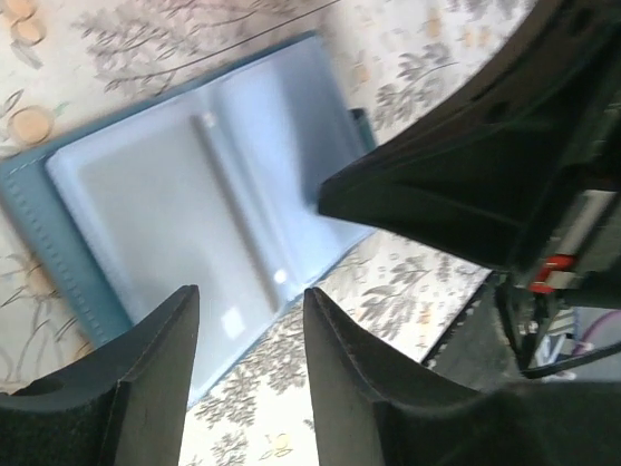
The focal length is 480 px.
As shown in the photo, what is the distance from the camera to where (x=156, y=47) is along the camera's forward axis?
17.1 centimetres

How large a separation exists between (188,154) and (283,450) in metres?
0.14

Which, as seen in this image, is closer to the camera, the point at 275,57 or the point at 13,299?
the point at 13,299

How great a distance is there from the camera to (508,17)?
1.332ft

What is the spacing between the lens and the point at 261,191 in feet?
0.63

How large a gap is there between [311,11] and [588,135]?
5.43 inches

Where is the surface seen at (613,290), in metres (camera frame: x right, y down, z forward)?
(0.226, 0.043, 0.382)

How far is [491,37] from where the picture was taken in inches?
14.92

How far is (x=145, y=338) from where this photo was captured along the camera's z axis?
0.10 metres

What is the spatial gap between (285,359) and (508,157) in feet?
0.40

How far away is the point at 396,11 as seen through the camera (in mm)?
286

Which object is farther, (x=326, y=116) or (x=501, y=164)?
(x=326, y=116)

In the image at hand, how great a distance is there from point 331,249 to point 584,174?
0.334 feet

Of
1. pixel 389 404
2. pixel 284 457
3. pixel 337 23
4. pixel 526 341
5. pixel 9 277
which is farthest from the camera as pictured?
pixel 526 341

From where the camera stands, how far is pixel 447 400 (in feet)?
0.22

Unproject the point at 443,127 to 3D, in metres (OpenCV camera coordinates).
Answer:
(0.048, -0.038, 0.180)

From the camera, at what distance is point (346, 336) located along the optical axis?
0.333 ft

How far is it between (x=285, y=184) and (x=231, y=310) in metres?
0.06

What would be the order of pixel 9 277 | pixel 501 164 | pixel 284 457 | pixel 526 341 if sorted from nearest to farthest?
pixel 9 277 → pixel 501 164 → pixel 284 457 → pixel 526 341

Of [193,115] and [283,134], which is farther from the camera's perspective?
[283,134]

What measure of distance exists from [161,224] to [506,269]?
13.3 centimetres

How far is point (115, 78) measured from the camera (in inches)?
6.23

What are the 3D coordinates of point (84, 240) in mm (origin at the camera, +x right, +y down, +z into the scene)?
(-69, 2, 140)
